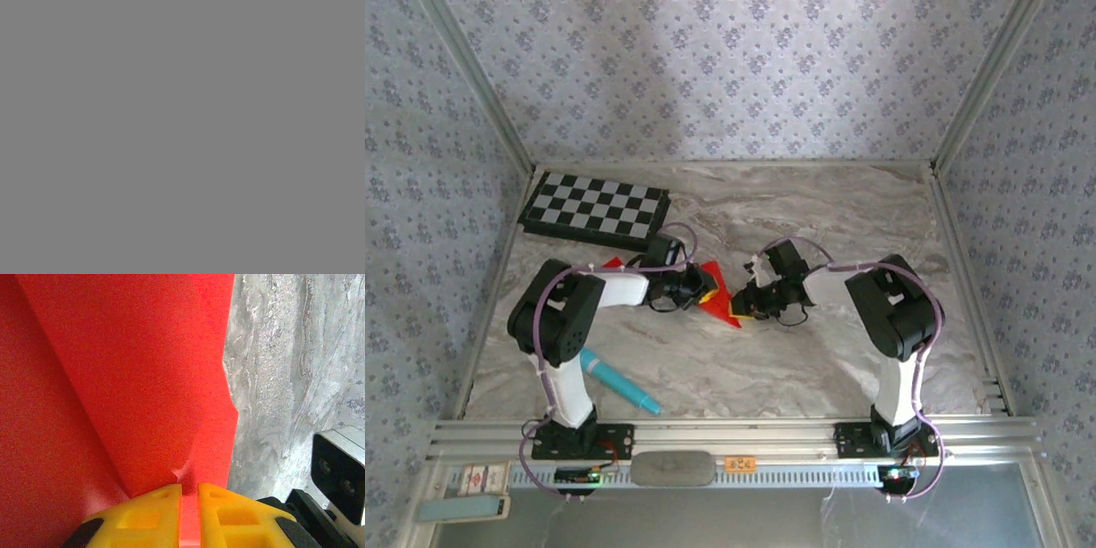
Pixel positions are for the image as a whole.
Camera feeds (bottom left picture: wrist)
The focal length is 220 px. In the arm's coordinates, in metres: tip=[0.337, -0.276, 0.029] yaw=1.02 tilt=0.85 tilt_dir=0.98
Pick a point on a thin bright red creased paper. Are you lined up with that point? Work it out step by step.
Thin bright red creased paper: at (142, 388)
Spot straight below the gripper: (182, 491)
Offset right in the picture ≈ -0.013 m
Offset up in the picture ≈ 0.050 m
Picture right, in the arm's axes = (cos(yaw), sin(yaw)) = (cos(1.02), sin(1.02)) = (0.523, 0.852)
Picture up, in the arm's axes = (-sin(yaw), cos(yaw)) = (-0.852, 0.523)
Move = offset right × picture right + offset up × picture up = -0.013 × (0.523, 0.852) + 0.050 × (-0.852, 0.523) = (-0.049, 0.015) m
Goal = tip + move = (0.337, -0.276) + (-0.049, 0.015) = (0.288, -0.261) m
Length of the move = √((-0.049)² + 0.015²) = 0.051 m
Lined up (within 0.02 m)? 0.051 ≥ 0.02, so no
